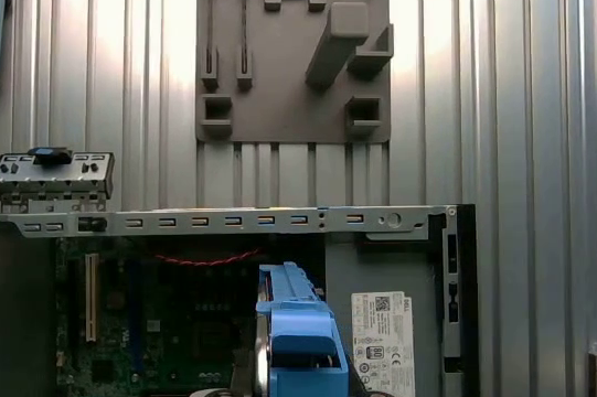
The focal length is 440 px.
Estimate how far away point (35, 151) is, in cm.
32.4
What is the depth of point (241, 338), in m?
0.44
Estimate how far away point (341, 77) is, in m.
0.47
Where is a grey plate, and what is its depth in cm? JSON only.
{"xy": [290, 63], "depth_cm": 46.5}
